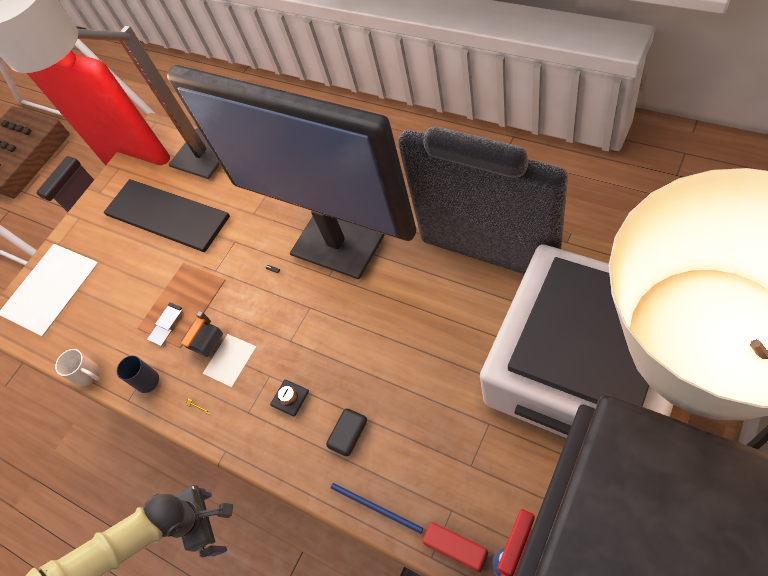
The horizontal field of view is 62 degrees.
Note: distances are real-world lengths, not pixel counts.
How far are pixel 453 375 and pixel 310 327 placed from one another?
456 mm

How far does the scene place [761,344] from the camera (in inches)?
37.82

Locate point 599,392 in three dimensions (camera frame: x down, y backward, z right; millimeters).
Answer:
(230, -1413, 474)

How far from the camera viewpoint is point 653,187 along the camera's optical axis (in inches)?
111.24

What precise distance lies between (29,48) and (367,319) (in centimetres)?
107.5

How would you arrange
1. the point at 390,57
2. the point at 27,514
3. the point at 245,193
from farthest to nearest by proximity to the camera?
the point at 390,57 → the point at 27,514 → the point at 245,193

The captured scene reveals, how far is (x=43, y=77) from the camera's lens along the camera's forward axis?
86.21 inches

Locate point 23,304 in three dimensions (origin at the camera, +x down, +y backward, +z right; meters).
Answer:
(0.056, -2.163, -1.215)

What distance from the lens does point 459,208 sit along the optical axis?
1.735m

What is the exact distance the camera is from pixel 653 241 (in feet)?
3.265

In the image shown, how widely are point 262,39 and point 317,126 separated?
7.072 ft

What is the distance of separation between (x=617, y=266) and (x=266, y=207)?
1.479m

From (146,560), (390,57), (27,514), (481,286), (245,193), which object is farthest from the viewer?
(390,57)

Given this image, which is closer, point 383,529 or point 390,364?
point 383,529

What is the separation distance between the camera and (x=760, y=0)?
93.58 inches

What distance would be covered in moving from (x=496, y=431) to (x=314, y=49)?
2.289 meters

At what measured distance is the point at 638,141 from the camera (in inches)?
116.59

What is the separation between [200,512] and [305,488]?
1.565ft

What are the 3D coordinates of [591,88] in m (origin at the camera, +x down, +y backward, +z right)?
(-0.822, -2.644, 0.855)

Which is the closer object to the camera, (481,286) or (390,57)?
(481,286)

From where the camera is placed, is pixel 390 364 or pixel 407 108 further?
pixel 407 108

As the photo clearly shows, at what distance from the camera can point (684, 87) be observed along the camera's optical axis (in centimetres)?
284.3

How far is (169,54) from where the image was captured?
12.882 ft
